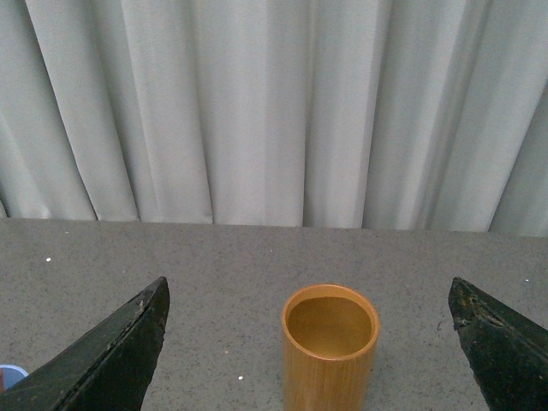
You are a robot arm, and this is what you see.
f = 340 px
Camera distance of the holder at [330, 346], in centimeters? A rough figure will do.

35 centimeters

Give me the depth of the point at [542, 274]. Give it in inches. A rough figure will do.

21 inches

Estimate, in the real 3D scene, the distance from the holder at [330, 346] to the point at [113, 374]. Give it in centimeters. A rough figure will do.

31 centimeters

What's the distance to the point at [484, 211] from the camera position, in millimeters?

615 millimeters

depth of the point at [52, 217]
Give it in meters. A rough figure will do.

0.66 meters

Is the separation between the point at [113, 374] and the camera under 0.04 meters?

No

